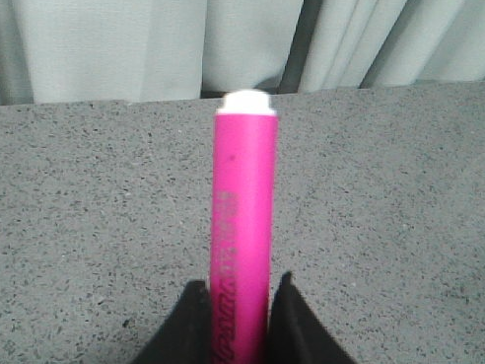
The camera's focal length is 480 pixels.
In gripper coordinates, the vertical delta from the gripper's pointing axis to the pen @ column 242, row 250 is 0.023 m up.
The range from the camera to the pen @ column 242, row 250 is 0.100 m.
